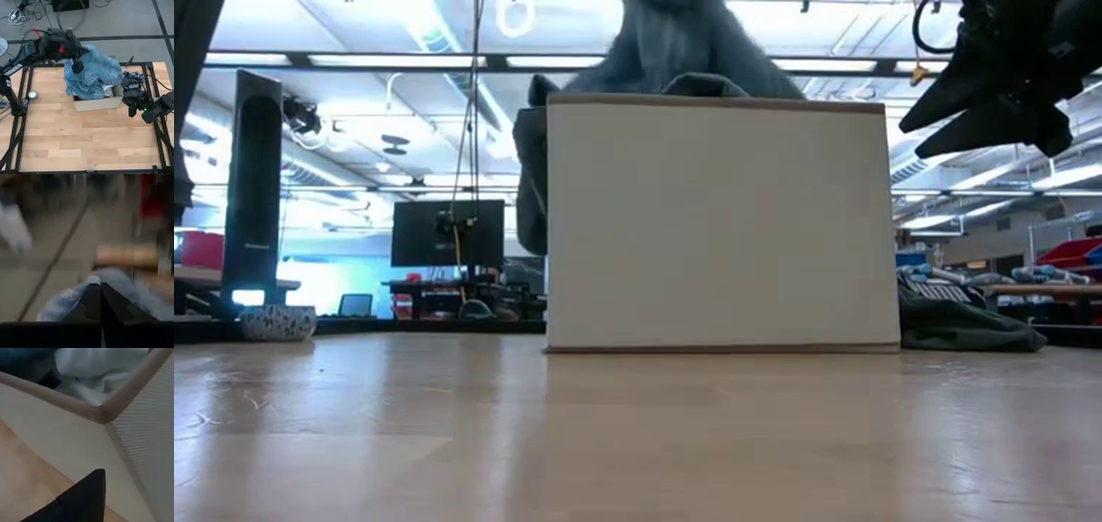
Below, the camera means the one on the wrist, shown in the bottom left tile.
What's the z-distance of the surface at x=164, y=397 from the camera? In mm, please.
123 millimeters
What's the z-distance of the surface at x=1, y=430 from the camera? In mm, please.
538 millimeters
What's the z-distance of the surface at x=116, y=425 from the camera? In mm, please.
107 millimeters
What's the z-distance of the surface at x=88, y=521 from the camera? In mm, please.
75 millimeters
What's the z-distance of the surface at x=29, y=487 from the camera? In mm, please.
394 millimeters
